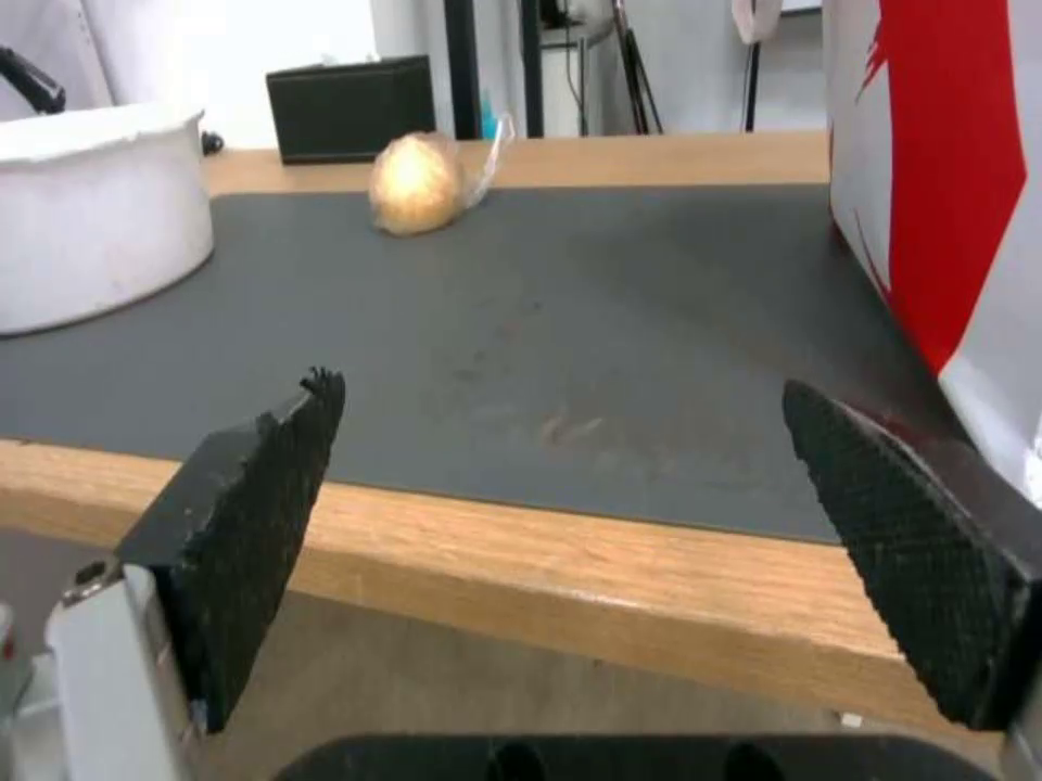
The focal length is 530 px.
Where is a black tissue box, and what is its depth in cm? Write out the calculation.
Location: (338, 112)
Opposite edges: (274, 120), (433, 104)
Size in the image = √((433 - 274)² + (120 - 104)²) = 160 px
Physical size ≈ 23.0 cm
Depth = focal length × physical size / size in the image = 530 × 23.0 / 160 = 76.2 cm
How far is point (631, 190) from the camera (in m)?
0.530
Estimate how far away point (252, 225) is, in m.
0.551
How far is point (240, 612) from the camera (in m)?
0.081
